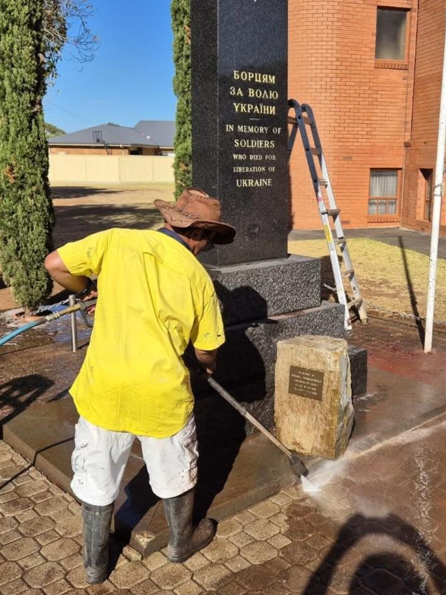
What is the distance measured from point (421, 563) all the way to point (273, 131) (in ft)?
11.4

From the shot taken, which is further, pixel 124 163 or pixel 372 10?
pixel 124 163

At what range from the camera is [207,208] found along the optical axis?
3.32 m

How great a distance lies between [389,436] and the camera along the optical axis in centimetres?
488

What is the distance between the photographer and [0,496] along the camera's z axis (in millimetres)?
4128

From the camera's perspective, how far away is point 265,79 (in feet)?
16.6

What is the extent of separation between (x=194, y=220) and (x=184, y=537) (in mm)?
1709

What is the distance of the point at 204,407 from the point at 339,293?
3.83 metres

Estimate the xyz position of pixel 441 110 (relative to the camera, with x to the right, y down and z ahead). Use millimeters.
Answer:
(2314, -1979, 6541)

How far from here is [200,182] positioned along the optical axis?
502 cm

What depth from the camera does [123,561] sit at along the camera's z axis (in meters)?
3.41

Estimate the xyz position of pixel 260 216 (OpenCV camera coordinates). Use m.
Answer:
(0.32, -0.69, 5.27)

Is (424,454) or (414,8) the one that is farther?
(414,8)

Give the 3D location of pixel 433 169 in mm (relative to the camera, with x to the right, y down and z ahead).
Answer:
(5927, -3619, 17436)

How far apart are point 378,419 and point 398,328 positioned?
11.7 ft

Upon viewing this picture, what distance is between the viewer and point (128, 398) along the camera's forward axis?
2942 millimetres

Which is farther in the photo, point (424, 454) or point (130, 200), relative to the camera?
point (130, 200)

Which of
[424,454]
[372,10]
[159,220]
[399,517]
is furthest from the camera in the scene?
[159,220]

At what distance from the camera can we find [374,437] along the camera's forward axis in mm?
4757

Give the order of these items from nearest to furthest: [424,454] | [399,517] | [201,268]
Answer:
[201,268] → [399,517] → [424,454]

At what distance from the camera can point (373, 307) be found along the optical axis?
9.40 metres

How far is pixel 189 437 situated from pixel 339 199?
53.8 feet

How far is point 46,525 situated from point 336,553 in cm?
175
